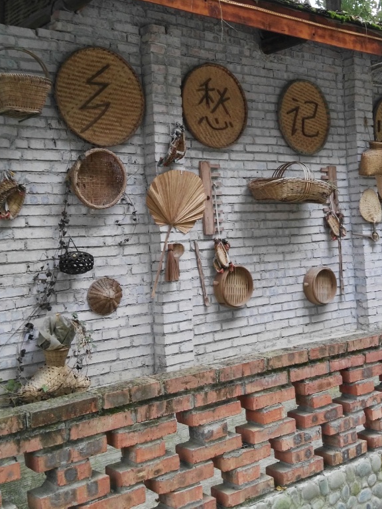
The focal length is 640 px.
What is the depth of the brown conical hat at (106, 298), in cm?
411.0
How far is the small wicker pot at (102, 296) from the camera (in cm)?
411.0
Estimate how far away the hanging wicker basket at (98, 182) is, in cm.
409.6
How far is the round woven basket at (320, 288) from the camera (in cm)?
531.2
